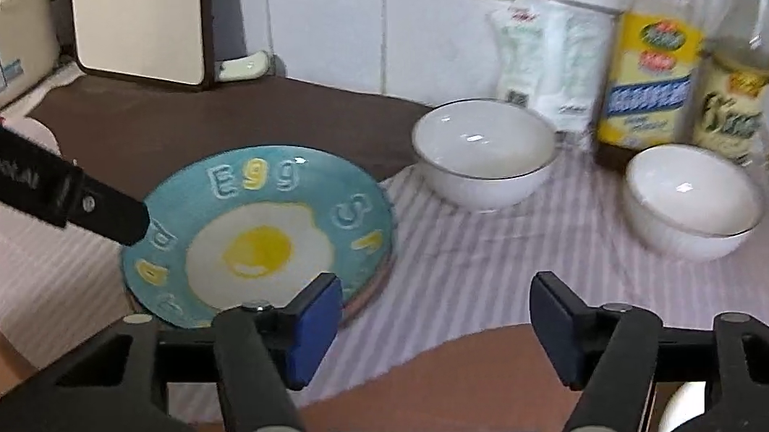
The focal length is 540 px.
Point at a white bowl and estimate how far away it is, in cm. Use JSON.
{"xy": [485, 153], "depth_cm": 49.1}
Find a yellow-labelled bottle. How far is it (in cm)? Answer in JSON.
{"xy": [657, 35], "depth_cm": 43.1}
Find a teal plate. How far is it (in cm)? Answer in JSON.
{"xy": [244, 225], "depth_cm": 40.2}
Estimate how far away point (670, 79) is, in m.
0.446
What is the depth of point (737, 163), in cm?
47.1
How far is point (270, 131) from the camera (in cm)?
55.5
